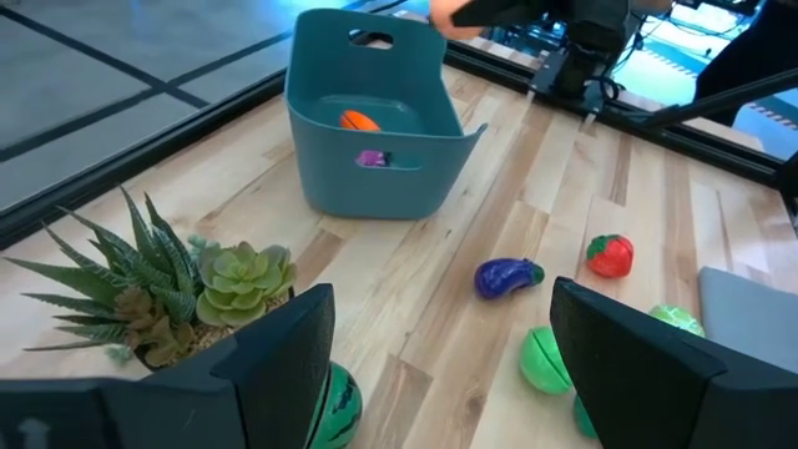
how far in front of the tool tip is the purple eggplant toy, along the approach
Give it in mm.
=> 239
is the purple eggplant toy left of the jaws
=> no
